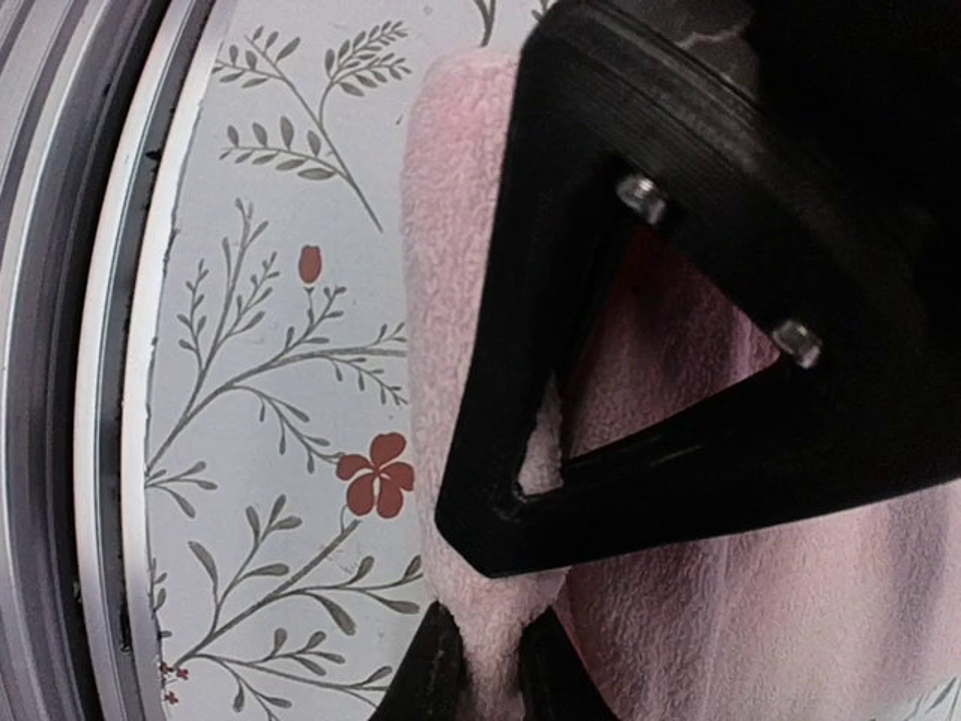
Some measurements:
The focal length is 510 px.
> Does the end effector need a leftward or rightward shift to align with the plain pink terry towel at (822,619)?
right
